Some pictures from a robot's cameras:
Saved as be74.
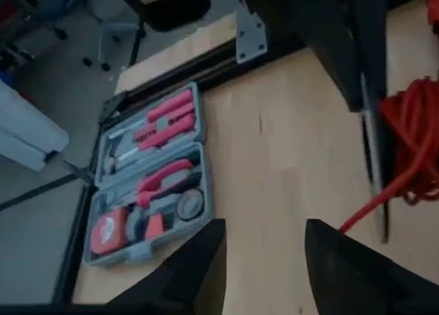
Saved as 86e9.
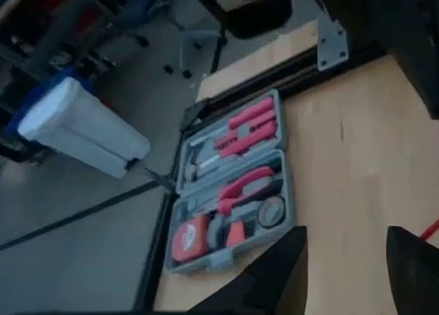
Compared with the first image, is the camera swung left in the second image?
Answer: Yes
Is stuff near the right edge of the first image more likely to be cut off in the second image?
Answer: Yes
